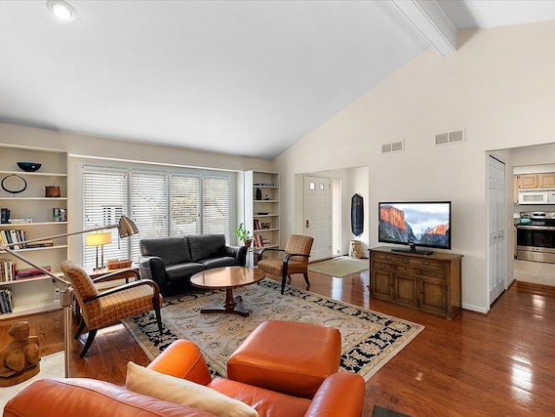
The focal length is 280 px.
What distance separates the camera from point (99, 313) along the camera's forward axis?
111 inches

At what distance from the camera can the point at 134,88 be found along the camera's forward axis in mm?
3690

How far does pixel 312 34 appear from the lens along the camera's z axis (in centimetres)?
339

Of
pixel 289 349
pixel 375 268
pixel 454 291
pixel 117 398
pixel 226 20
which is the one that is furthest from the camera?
pixel 375 268

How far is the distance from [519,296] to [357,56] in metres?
4.28

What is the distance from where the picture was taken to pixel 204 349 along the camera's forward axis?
2.86 metres

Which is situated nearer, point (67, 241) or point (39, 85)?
point (39, 85)

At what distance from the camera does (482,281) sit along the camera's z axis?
361cm

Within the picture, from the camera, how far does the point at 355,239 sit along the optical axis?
786 cm

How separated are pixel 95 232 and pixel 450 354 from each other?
4946mm

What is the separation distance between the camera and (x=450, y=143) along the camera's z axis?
12.6 ft

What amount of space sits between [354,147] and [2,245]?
4649 mm

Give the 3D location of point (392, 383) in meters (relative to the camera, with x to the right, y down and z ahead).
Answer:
(0.93, 1.40, 2.24)

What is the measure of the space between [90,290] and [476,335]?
13.1 feet

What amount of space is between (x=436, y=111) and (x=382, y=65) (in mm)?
1051

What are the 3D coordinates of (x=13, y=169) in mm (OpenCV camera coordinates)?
(-3666, -544, 4139)

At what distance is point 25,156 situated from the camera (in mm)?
4214

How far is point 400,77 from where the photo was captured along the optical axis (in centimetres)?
432

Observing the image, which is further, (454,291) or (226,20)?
(454,291)

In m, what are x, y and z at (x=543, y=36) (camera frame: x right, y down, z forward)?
(3.01, -1.94, 3.07)

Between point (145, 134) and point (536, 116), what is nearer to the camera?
point (536, 116)

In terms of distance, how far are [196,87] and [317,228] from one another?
4.33m

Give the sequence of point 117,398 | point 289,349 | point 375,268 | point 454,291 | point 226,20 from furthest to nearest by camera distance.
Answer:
point 375,268 → point 454,291 → point 226,20 → point 289,349 → point 117,398
